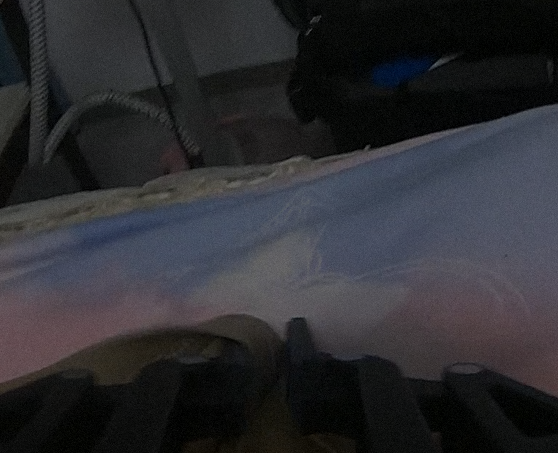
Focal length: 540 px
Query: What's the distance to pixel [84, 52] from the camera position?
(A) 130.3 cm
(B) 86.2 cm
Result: A
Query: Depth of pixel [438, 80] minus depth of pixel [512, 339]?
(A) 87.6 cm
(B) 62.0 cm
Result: B
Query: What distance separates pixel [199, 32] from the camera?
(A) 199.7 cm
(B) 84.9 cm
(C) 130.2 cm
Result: C
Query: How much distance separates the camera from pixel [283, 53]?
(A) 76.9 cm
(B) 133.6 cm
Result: B
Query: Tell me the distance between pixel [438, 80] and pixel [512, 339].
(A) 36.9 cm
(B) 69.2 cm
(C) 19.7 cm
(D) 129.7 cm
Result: B
